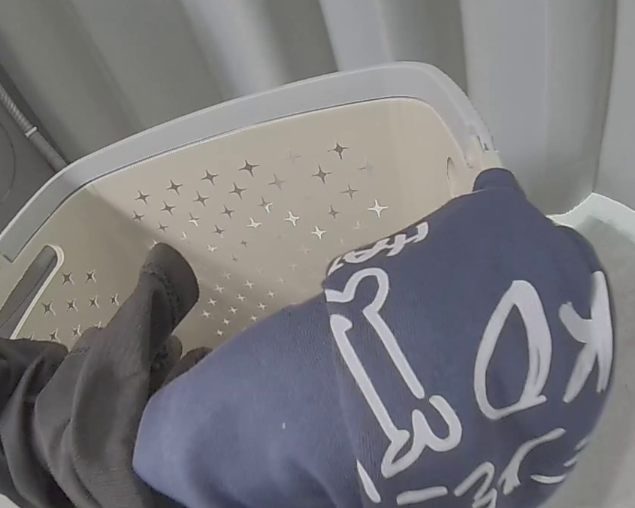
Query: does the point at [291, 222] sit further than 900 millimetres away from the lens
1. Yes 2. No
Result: 2
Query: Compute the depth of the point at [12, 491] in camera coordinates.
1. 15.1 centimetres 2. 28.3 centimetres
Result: 1
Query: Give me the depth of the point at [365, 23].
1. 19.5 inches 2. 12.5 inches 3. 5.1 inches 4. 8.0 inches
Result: 1
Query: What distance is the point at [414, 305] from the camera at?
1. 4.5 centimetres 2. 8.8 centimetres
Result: 2
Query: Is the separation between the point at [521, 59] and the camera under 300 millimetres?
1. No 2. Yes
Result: 1
